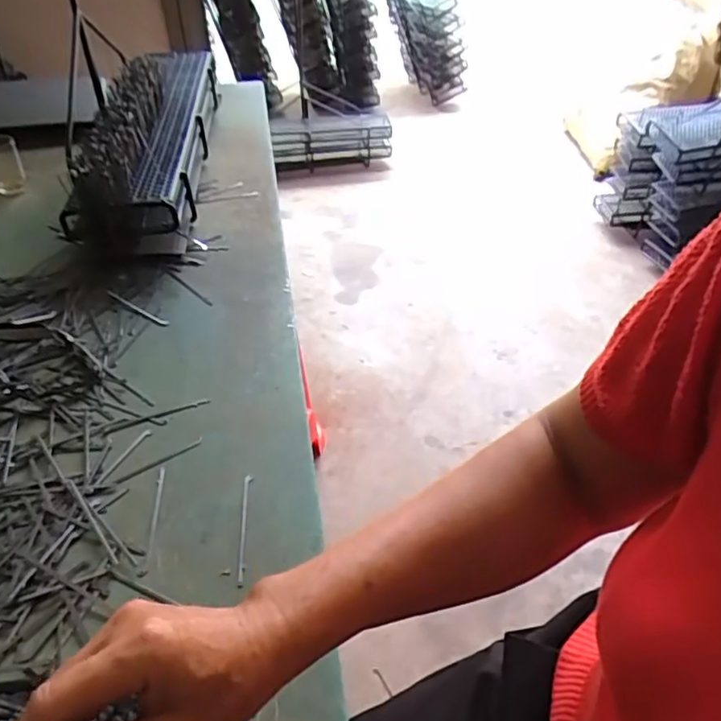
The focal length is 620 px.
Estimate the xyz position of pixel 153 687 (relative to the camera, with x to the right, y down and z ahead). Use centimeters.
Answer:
(-8.6, 13.6, 25.2)

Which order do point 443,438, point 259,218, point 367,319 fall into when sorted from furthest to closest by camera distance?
point 367,319
point 443,438
point 259,218

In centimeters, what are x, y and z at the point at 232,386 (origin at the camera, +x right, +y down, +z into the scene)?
(-14.2, 2.9, 67.9)

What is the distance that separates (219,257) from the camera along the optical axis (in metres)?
0.870

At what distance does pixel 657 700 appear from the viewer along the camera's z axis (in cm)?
24.8

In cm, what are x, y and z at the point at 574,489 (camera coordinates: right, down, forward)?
(12.7, 7.7, 36.8)

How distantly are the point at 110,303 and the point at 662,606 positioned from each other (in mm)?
707

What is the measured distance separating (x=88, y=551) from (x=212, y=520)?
0.104 m

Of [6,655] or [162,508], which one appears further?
[162,508]

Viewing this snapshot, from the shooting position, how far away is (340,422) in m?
1.481

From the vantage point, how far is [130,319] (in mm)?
757

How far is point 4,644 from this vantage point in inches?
17.97

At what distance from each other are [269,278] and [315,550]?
0.415 m

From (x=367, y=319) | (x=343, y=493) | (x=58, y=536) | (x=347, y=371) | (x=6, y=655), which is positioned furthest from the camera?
(x=367, y=319)

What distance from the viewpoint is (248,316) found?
0.767 m

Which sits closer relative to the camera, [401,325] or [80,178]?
[80,178]

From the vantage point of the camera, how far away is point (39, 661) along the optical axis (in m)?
0.445

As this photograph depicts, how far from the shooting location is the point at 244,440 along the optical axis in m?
0.614

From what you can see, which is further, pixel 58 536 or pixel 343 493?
pixel 343 493

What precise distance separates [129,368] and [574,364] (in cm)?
134.0

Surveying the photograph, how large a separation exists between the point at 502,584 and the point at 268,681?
154 millimetres

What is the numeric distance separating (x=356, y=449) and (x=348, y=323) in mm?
467

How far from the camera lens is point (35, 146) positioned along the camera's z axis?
45.55 inches
